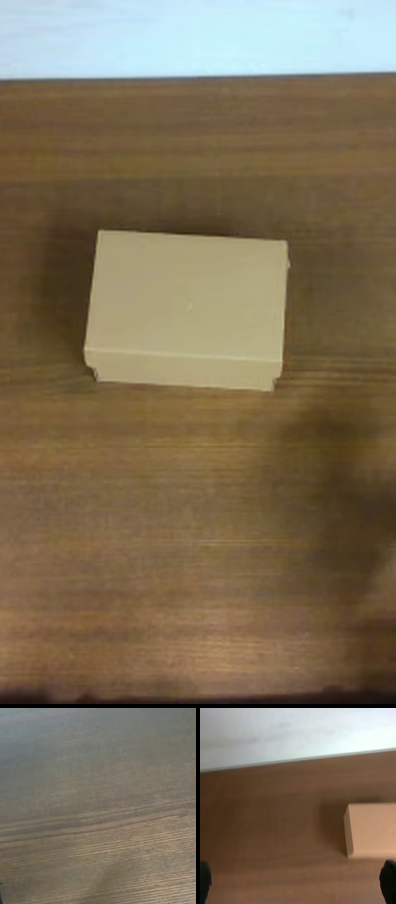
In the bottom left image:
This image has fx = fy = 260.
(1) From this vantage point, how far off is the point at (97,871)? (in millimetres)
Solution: Roughly 245 millimetres from the viewpoint.
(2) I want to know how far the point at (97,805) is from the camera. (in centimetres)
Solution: The point at (97,805) sits about 30 centimetres away.
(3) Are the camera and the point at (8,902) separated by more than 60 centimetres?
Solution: No
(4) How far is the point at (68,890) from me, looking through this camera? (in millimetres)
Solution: 238 millimetres or so.
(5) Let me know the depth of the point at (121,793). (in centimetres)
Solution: That's 31 centimetres.
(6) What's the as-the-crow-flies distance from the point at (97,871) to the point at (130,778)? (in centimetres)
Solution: ~13 centimetres
